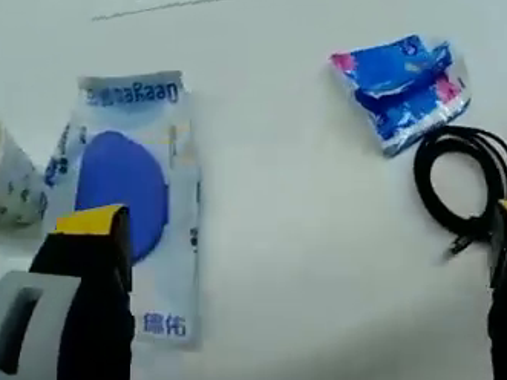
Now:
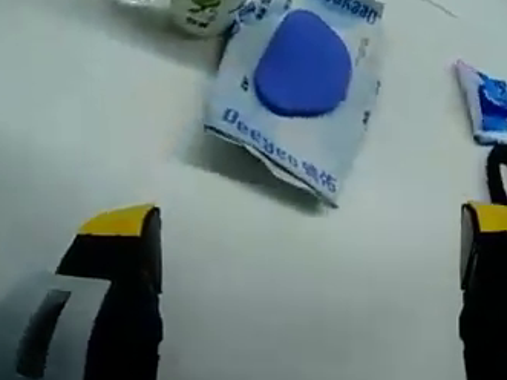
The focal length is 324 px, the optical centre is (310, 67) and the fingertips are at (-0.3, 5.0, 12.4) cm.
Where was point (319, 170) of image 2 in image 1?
[164, 316]
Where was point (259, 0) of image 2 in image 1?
[59, 150]
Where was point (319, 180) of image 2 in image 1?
[164, 328]
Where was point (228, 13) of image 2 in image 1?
[24, 199]
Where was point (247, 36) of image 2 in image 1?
[58, 201]
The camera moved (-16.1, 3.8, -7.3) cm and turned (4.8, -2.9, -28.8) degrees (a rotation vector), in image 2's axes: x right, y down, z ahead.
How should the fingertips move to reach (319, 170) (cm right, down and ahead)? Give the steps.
Same point in image 1: (164, 316)
Lens distortion: too large to triangulate
Estimated depth: about 21.1 cm
Right of the camera: about 0.6 cm
Down from the camera: about 7.0 cm
From the fingertips = (right, down, depth) - fingertips = (0.6, 7.0, 21.1) - (-0.3, 5.0, 12.4) = (0.9, 2.0, 8.7) cm
Would the fingertips close on that exact spot? no
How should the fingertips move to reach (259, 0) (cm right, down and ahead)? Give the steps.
Same point in image 1: (59, 150)
Lens distortion: too large to triangulate
Estimated depth: about 28.0 cm
Right of the camera = (x - centre x) * depth / focal length = (259 - 310) * 28.0 / 324 = -4.4 cm
Down from the camera = (y - centre y) * depth / focal length = (0 - 67) * 28.0 / 324 = -5.8 cm
From the fingertips = (right, down, depth) - fingertips = (-4.4, -5.8, 28.0) - (-0.3, 5.0, 12.4) = (-4.1, -10.8, 15.6) cm
Would the fingertips close on that exact spot? no
